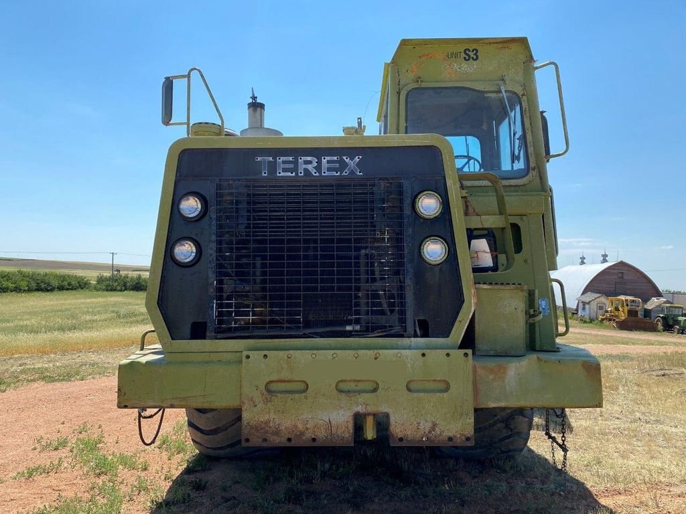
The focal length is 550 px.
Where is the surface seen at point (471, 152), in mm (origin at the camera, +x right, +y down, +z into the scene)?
(1160, -943, 4957)

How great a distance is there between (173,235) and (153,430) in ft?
10.7

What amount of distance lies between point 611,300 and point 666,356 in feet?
76.0

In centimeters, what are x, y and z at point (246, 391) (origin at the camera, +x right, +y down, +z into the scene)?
(-53, 74, 303)

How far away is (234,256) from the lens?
3.32 m

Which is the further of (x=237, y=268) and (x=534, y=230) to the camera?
(x=534, y=230)

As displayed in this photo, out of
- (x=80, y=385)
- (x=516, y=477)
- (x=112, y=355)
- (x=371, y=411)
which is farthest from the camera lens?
(x=112, y=355)

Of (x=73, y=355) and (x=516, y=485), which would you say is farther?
(x=73, y=355)

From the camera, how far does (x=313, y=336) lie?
3.26m

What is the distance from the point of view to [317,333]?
10.7 ft

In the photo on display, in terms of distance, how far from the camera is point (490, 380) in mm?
3080

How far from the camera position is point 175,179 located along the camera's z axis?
3.38 metres

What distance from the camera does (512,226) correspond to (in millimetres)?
4352

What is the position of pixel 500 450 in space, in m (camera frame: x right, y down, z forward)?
(1.21, 1.48, 4.21)

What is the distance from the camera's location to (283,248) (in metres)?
3.31

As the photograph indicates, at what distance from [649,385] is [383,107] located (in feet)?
20.3

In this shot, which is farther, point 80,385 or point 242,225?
point 80,385

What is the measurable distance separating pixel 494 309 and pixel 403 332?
1.95 feet

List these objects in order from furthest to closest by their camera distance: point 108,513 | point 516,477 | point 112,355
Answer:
point 112,355 → point 516,477 → point 108,513

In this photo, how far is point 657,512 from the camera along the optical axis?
3551 millimetres

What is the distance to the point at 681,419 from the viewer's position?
20.3 feet

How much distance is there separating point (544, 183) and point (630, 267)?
132ft

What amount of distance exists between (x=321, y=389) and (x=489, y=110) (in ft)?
10.2
